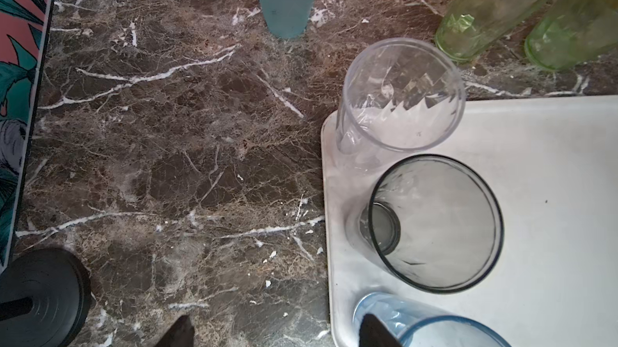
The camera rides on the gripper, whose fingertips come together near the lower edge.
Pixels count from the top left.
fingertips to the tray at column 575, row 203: 39.2 cm
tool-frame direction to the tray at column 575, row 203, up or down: down
